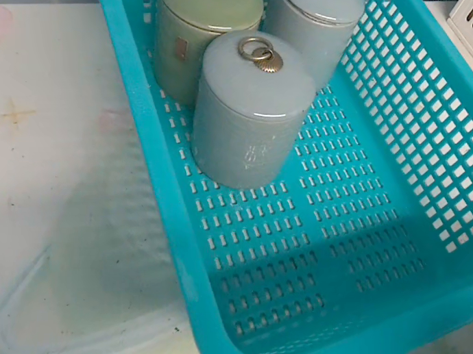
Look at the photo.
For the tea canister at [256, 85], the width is 3.0 inches.
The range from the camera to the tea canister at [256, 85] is 12.1 inches.
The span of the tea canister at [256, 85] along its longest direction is 4.4 inches.
